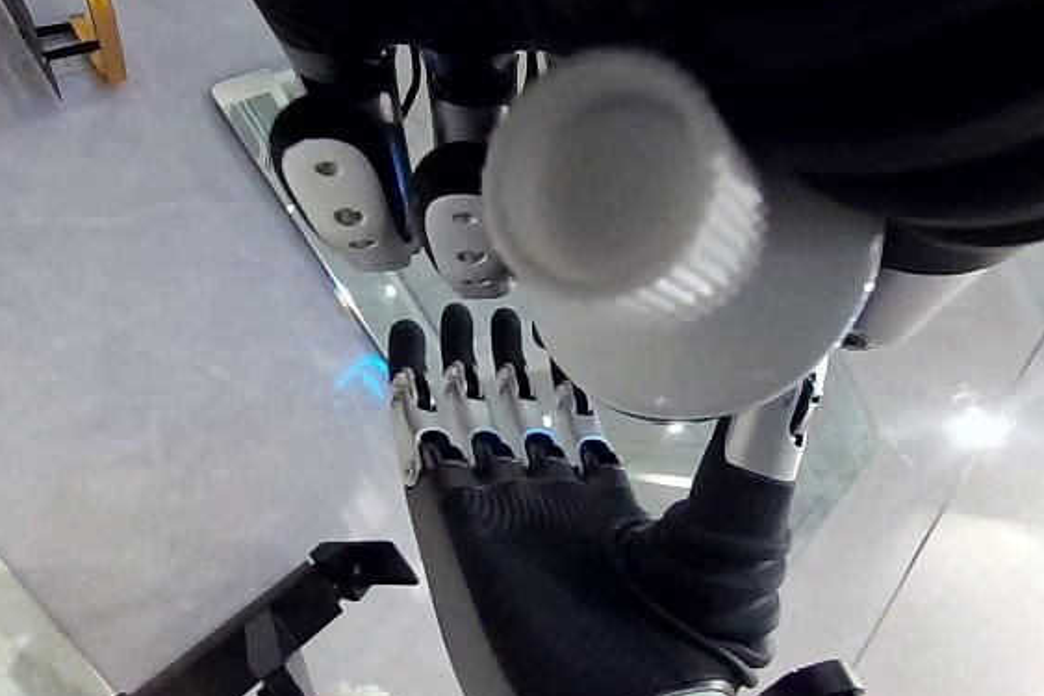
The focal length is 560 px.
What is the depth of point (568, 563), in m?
0.145
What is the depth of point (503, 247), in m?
0.068
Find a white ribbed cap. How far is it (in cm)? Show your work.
Pixel: (620, 190)
Edges: (486, 162), (762, 203)
Span in pixels = √((762 - 486)² + (203 - 162)²) = 279 px
Actual span ≈ 3.2 cm
Distance = focal length × actual span / span in pixels = 560 × 3.2 / 279 = 6.4 cm
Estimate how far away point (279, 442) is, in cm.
42.1
